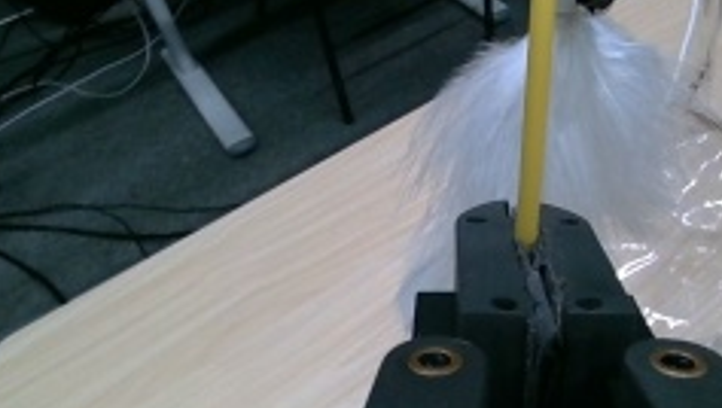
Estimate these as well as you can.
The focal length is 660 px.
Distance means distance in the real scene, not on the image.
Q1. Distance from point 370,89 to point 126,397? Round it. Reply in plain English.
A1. Straight-line distance, point 126,397 to point 370,89: 1.3 m.

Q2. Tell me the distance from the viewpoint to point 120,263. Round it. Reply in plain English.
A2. The camera is separated from point 120,263 by 1.4 m.

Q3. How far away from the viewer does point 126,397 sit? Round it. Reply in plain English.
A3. The estimated depth of point 126,397 from the camera is 0.5 m.

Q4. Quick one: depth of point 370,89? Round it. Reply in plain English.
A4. Along the camera's viewing axis, point 370,89 is 1.7 m out.

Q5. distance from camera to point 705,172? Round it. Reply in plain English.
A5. Seen from the camera, point 705,172 lies at a depth of 0.5 m.

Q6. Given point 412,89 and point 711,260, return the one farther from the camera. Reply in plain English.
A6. Of point 412,89 and point 711,260, the more remote from the camera is point 412,89.

